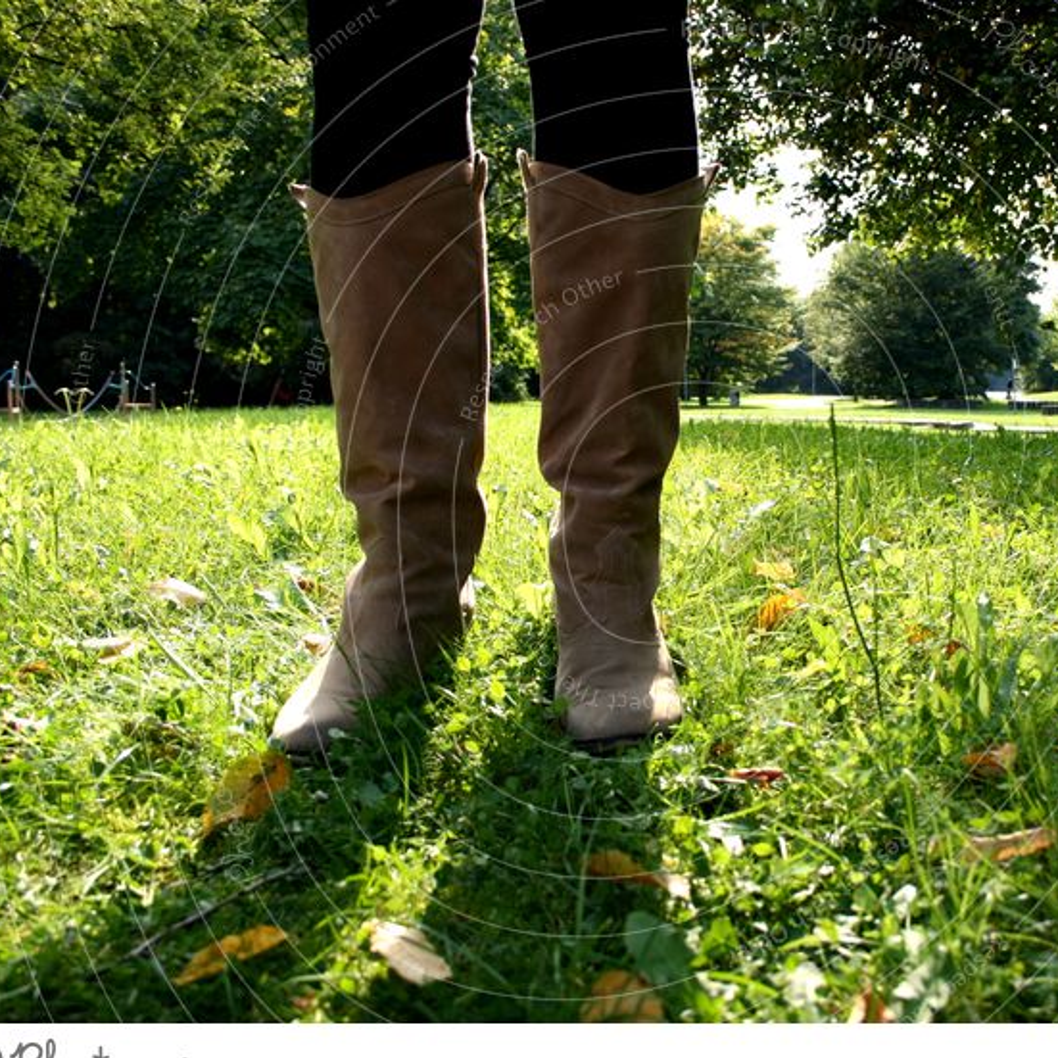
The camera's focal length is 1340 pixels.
Question: What distance is the brown dry leaf @ (x=229, y=953) from the camera at?
Answer: Close to 0.822 metres.

Question: Which is more close to camera, the point at (x=628, y=273) or the point at (x=152, y=926)?
Answer: Going with the point at (x=152, y=926).

Question: What's the range from the camera to the point at (x=609, y=196)?
Answer: It's roughly 0.993 metres from the lens.

Question: Guess how far the brown suede boot @ (x=402, y=427) is from the lens.
Answer: Somewhere near 1.018 metres.

Question: How far is the point at (x=590, y=601) from where the picture was taken?
Answer: Depth: 1.015 metres.

Question: How far is the brown suede boot @ (x=402, y=427) away from the brown dry leaf @ (x=229, y=953)?
Answer: Estimated: 0.399 metres.

